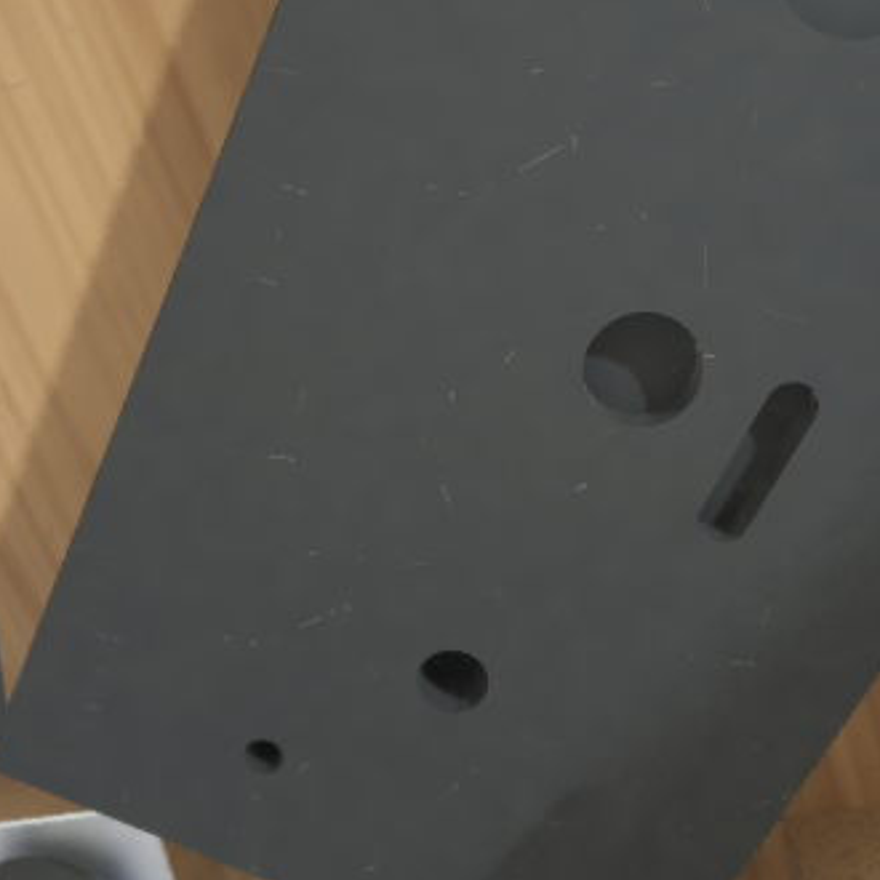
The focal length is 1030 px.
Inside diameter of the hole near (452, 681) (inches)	0.4
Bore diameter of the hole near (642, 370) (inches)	0.7
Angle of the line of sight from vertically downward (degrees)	20
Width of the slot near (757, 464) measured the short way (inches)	0.3
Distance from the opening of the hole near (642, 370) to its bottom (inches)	0.2
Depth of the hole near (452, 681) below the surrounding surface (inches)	0.5
